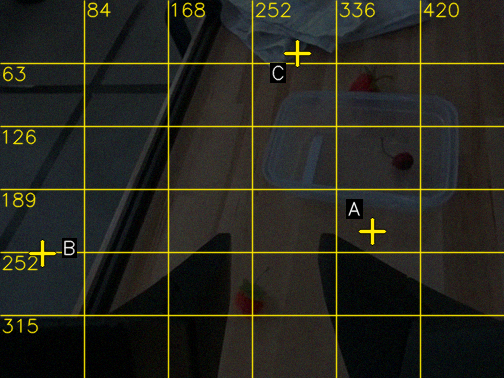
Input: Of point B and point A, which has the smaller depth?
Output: point A
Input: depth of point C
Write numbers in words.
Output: forty-eight centimetres
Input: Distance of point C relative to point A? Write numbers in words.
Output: twenty-eight centimetres
